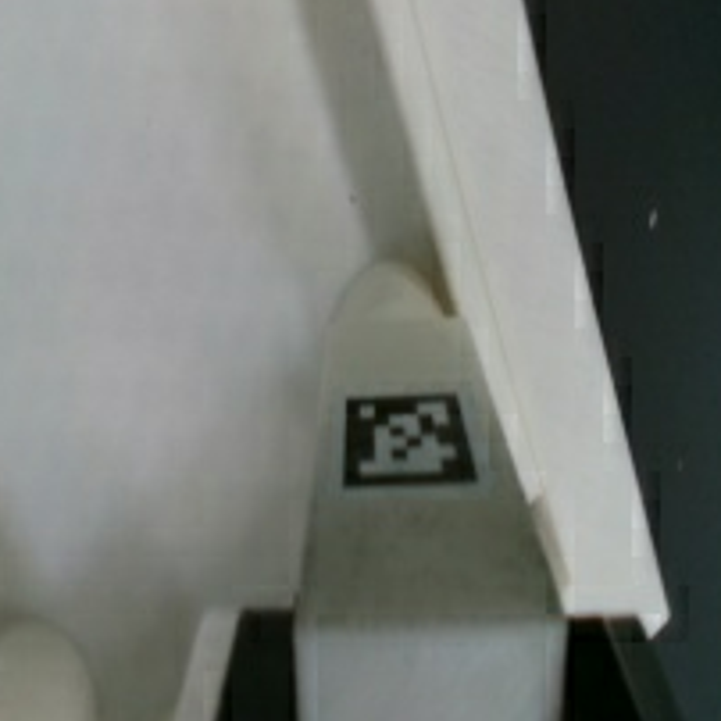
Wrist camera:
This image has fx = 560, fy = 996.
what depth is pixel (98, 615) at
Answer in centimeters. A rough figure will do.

16 centimeters

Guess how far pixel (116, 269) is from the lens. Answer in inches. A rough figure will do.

6 inches

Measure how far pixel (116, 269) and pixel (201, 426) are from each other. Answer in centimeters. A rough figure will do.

3 centimeters

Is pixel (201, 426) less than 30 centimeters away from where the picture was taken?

yes

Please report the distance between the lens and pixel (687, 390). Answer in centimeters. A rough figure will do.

16 centimeters

